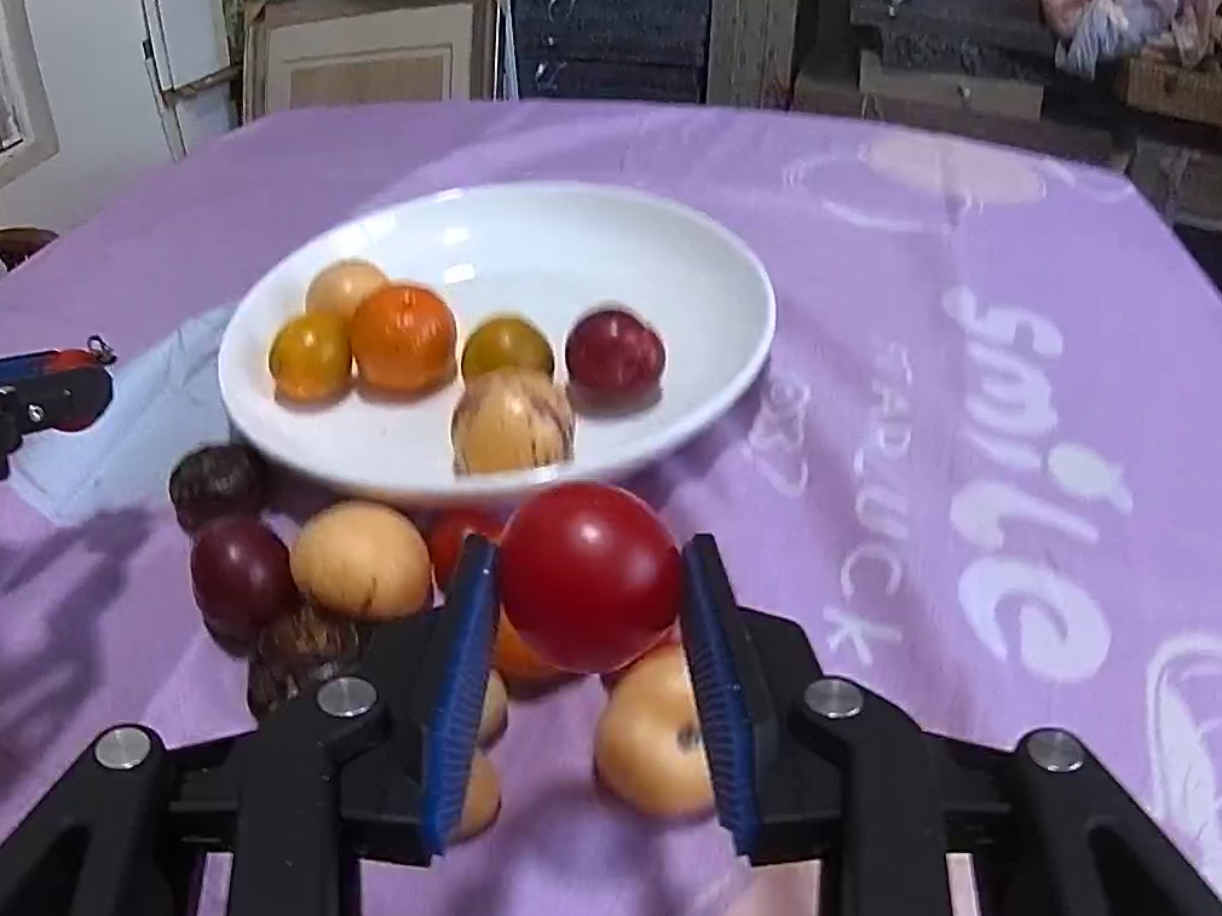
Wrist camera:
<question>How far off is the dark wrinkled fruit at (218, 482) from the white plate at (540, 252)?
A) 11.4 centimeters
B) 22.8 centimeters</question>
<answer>B</answer>
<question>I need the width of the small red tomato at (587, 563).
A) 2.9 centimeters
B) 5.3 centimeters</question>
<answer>A</answer>
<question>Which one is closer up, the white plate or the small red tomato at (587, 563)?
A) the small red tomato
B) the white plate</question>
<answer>A</answer>
